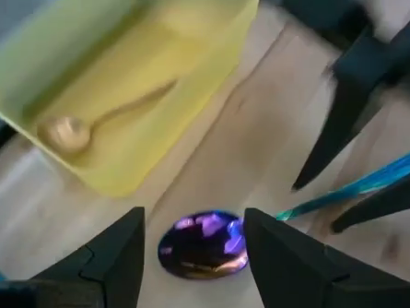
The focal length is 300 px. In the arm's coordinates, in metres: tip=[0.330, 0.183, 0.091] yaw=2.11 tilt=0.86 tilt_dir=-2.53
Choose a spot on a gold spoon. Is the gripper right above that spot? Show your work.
Gold spoon: at (69, 133)
Going straight down, the gripper lands at: (198, 262)
Gap right in the picture ≈ -0.092 m
Gap up in the picture ≈ 0.096 m
Picture right, in the arm's axes = (cos(yaw), sin(yaw)) = (cos(2.11), sin(2.11)) = (-0.513, 0.858)
Picture up, in the arm's axes = (-sin(yaw), cos(yaw)) = (-0.858, -0.513)
Move = gap right × picture right + gap up × picture up = -0.092 × (-0.513, 0.858) + 0.096 × (-0.858, -0.513) = (-0.035, -0.128) m
Goal = tip + move = (0.330, 0.183) + (-0.035, -0.128) = (0.295, 0.055) m
Length of the move = √((-0.035)² + (-0.128)²) = 0.133 m
Lined up (within 0.02 m)? 0.133 ≥ 0.02, so no
